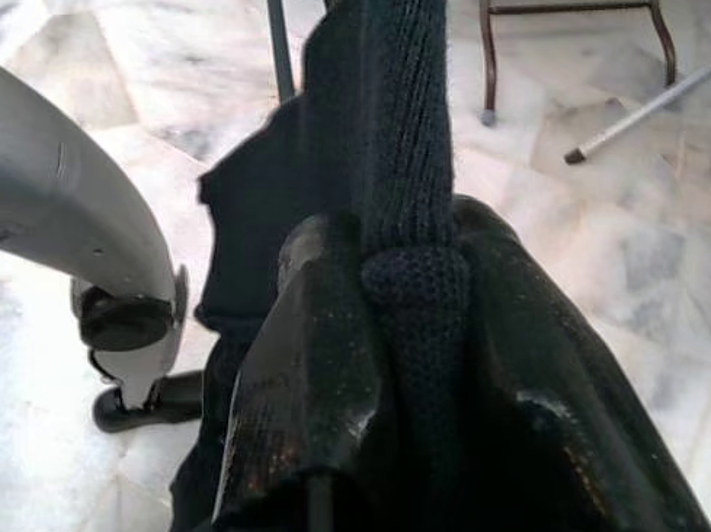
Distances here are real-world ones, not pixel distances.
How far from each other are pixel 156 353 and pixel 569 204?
82.7 cm

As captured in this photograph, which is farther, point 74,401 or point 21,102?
point 74,401

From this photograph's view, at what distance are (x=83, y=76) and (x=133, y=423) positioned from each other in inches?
26.60

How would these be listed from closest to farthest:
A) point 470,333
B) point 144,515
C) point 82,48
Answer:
1. point 470,333
2. point 144,515
3. point 82,48

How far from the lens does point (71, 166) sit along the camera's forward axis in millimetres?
343

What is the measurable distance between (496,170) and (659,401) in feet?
1.582

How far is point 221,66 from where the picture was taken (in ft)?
3.784

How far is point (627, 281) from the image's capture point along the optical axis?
1037 mm

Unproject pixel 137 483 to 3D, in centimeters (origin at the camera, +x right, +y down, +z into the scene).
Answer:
(-29.1, 29.0, 77.3)

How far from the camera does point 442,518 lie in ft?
0.208

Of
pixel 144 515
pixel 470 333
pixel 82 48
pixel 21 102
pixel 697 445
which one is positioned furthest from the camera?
pixel 82 48

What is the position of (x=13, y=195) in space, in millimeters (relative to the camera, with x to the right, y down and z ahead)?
(-188, -39, 315)

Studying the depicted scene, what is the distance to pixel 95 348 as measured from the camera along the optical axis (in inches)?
19.44

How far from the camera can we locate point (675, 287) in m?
1.046

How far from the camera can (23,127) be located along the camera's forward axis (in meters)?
0.309

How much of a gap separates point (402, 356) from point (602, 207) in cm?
115.3

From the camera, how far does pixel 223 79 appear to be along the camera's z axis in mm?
1138

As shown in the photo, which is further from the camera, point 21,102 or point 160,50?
point 160,50

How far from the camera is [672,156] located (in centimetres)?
120.8

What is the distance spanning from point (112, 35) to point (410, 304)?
1272mm

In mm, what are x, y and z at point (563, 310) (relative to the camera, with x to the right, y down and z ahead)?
(23, 5, 65)

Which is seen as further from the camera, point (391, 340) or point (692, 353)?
point (692, 353)

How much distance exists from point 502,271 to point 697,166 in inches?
52.76
